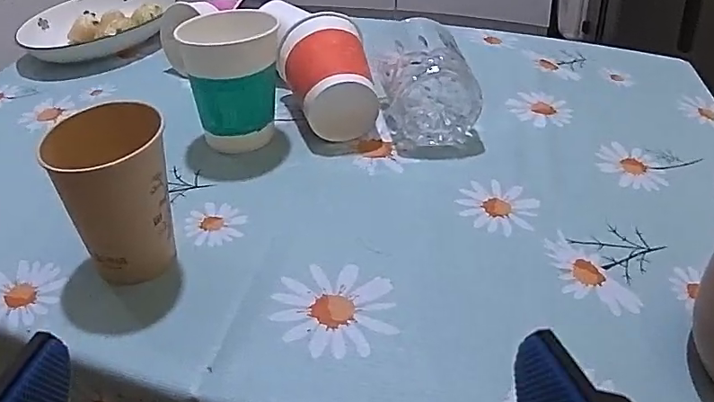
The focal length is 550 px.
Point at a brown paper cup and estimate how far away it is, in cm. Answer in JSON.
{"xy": [118, 188], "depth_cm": 26.6}
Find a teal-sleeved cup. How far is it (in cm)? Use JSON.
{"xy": [228, 50], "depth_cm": 35.7}
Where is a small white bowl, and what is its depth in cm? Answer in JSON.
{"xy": [53, 26], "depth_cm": 66.7}
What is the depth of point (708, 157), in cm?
36.7
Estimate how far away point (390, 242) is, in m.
0.326
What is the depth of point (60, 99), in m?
0.523
